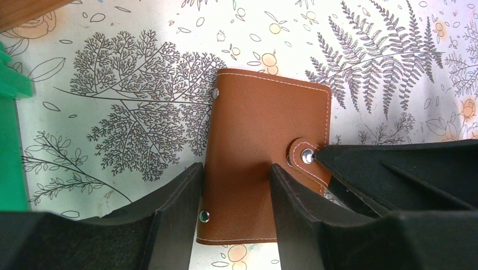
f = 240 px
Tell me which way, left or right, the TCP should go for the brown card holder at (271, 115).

Right.

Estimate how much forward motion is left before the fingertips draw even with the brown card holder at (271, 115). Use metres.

About 0.027 metres.

